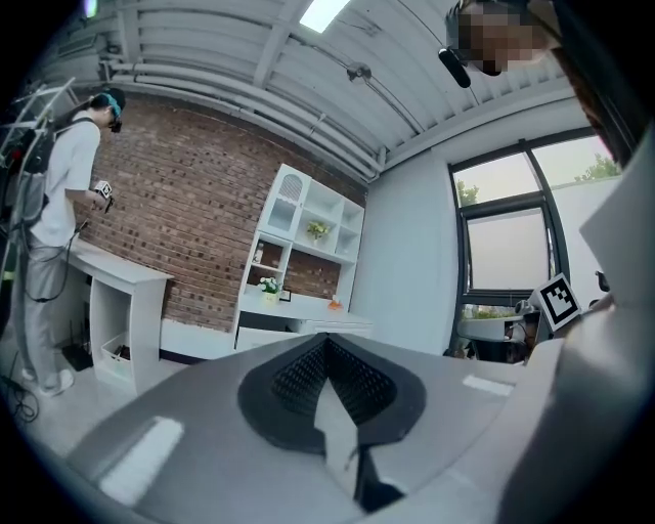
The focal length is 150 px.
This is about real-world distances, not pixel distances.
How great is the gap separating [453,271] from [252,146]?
2.336 metres

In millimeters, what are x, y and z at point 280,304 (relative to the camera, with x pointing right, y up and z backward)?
(-350, -348, -1117)

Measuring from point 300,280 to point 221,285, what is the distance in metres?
0.759

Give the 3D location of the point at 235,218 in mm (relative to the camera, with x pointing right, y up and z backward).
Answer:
(-840, 370, -1281)

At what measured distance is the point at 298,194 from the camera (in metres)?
1.289

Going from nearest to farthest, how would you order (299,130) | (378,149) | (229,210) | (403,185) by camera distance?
(229,210) → (299,130) → (403,185) → (378,149)

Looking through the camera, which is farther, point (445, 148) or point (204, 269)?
point (445, 148)

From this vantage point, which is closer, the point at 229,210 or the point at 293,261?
the point at 229,210

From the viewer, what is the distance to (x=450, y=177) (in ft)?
4.589

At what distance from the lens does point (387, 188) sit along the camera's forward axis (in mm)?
1941

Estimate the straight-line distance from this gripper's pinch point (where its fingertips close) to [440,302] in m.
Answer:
1.365

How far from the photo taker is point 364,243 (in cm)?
203.1

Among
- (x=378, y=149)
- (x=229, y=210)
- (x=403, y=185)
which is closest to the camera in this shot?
(x=229, y=210)

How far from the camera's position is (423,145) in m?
1.450

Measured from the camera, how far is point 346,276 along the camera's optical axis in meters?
1.645

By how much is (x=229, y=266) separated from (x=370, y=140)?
2.304 metres

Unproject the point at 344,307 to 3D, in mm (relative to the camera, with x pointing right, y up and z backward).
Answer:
(175, -501, -1530)

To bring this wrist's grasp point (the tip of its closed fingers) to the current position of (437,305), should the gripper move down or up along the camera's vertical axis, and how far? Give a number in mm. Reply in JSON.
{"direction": "down", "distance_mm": 333}

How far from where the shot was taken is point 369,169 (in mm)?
1877

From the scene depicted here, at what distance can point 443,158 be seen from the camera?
4.443 ft

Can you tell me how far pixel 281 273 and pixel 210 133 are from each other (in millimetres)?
1658

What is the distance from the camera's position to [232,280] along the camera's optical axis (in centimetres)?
124.5

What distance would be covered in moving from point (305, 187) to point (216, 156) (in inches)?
38.53

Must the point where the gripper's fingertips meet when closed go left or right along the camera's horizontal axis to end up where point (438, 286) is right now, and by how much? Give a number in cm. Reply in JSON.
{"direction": "right", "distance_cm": 92.7}

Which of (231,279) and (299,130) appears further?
(299,130)

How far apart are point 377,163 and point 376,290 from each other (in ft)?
5.102

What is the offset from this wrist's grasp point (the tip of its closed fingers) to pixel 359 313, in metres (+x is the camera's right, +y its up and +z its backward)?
(0.378, -0.601, -1.644)
